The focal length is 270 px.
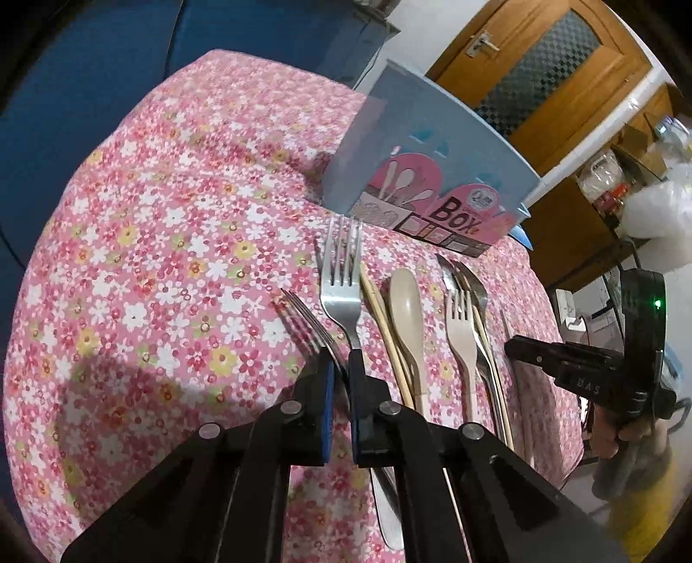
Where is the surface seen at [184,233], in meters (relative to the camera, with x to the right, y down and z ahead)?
(-0.086, -0.030, 0.122)

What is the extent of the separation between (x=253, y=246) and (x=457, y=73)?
1390 mm

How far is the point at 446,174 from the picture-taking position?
162 millimetres

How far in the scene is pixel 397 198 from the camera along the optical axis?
18.1cm

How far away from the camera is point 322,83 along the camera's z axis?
32.5cm

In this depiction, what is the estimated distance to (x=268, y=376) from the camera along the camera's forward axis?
0.112 metres

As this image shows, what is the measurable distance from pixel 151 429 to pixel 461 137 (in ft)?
0.733

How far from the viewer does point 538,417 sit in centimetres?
19.4

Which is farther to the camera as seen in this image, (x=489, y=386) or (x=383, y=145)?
(x=489, y=386)

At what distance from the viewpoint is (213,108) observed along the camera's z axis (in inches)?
6.96

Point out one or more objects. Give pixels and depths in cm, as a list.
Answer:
- steel fork (328, 342): 12.9 cm

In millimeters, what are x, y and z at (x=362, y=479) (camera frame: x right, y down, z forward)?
(8, 92, 105)

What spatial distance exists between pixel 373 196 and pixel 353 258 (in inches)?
1.98

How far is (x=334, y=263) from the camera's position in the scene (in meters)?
0.159

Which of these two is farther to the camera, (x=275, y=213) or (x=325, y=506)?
(x=275, y=213)

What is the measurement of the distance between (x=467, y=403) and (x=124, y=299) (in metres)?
0.209

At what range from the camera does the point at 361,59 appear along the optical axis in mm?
918

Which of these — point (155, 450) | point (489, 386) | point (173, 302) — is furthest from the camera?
point (489, 386)
